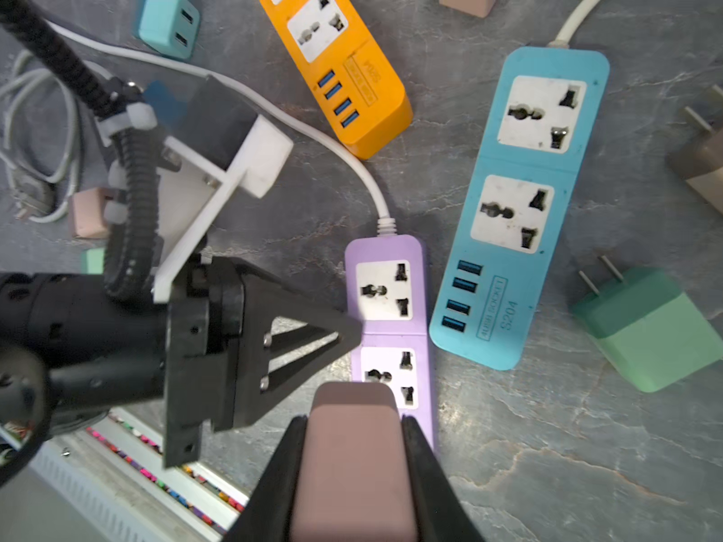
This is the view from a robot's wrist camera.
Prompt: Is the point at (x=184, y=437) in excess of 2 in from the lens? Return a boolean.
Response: True

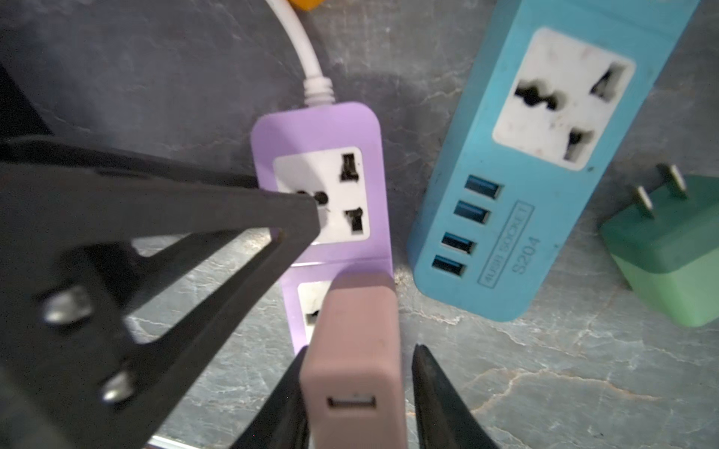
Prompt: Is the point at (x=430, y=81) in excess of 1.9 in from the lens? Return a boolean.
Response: True

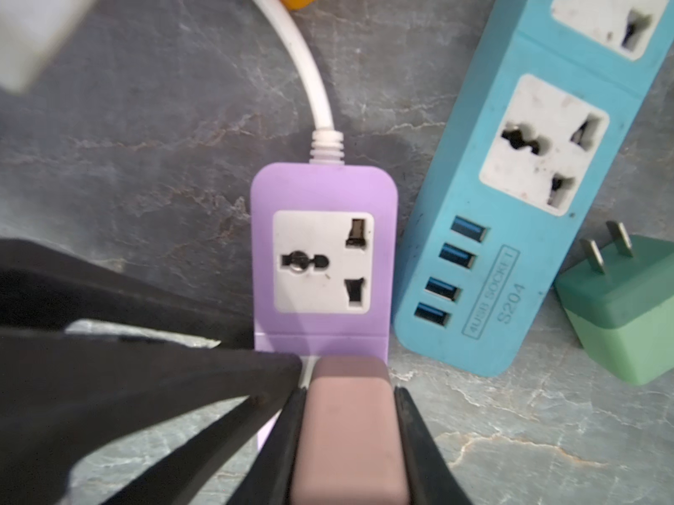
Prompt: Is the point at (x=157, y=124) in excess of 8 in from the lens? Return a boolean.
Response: False

